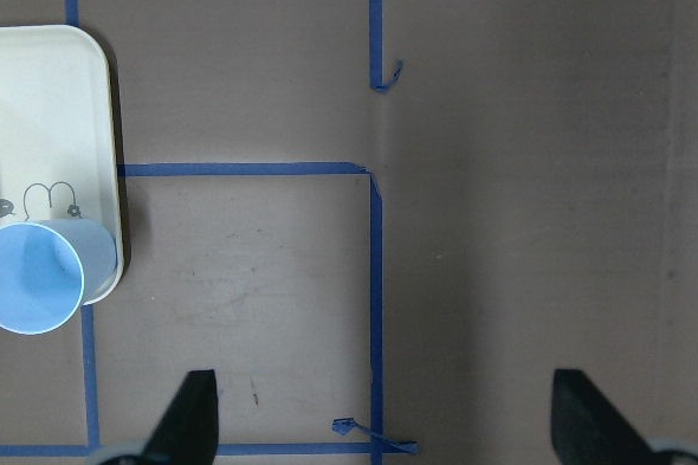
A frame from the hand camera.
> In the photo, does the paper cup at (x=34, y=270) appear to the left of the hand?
yes
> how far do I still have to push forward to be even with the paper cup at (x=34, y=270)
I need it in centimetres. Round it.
26 centimetres
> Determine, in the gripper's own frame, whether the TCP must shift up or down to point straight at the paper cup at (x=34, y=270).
down
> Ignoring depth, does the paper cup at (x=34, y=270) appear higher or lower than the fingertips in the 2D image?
higher
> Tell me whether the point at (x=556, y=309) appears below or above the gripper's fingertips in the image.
above
